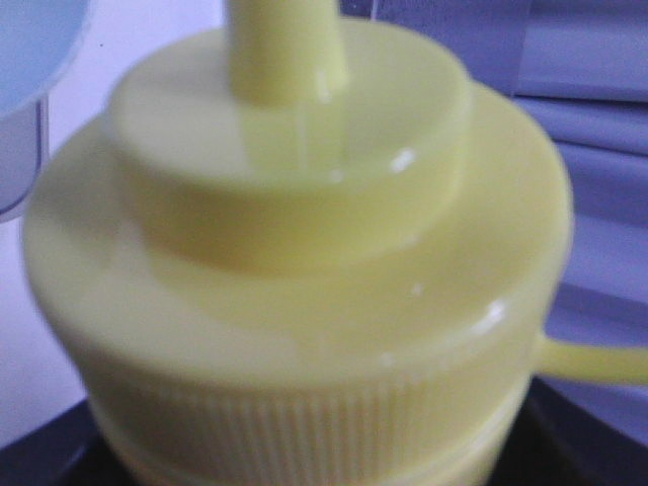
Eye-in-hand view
Estimate the distance from the camera to pixel (612, 231). [millimeters] A rough figure will do. Just the number.

862

Which one's nearer, pixel (635, 85) or pixel (247, 96)?

pixel (247, 96)

Could you estimate how far pixel (606, 132) is from the camera? [millimeters] A rough figure will do. Just the number.

785

Determine the distance from pixel (612, 231) to pixel (423, 261). [millimeters] A rough figure will do. Just the number.

938

Using depth, how far is pixel (635, 85) from pixel (606, 132)? [millimeters] A rough figure will do. Just the number.

76

what is distance of pixel (563, 463) to the camera
[millimeters] A rough figure will do. Just the number.

61

